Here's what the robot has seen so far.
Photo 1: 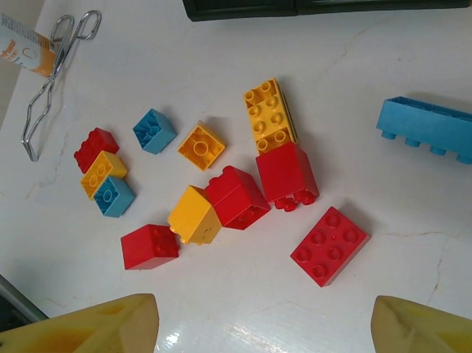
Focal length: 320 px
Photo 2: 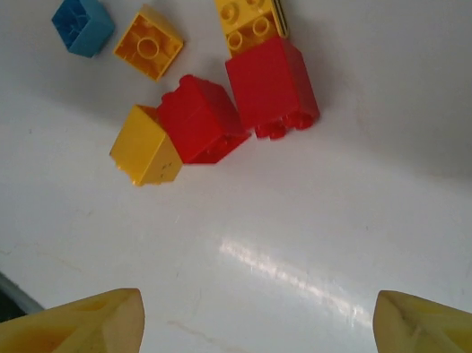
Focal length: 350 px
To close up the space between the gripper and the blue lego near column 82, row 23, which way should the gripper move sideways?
left
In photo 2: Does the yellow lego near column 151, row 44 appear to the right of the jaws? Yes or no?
no
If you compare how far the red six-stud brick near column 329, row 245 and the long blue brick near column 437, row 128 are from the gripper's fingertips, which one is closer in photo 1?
red six-stud brick
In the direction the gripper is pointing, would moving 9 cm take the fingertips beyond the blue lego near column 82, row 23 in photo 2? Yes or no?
no
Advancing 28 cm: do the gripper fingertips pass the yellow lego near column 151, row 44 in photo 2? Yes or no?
yes
